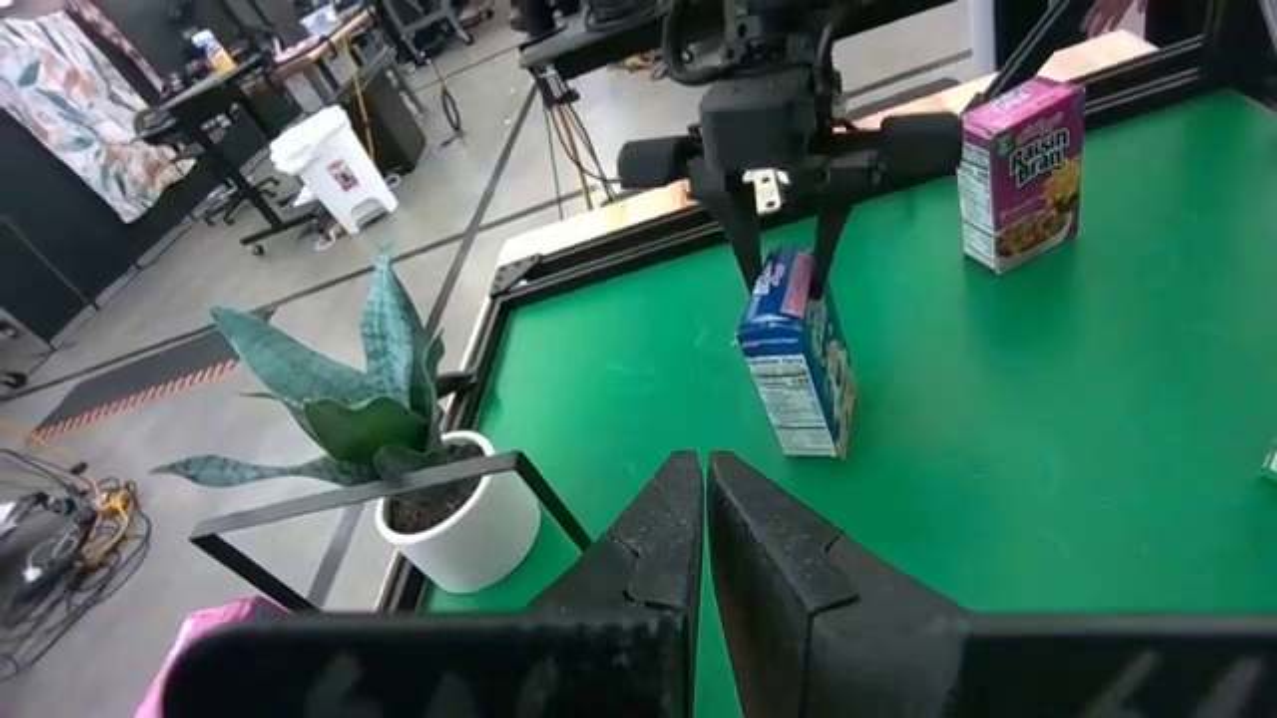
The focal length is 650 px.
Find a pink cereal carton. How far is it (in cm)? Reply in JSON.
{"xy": [1022, 130], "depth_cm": 43.2}
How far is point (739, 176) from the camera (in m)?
0.375
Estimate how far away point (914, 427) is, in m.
0.432
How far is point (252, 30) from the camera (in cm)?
388.7
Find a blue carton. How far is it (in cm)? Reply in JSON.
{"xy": [791, 342], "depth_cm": 37.2}
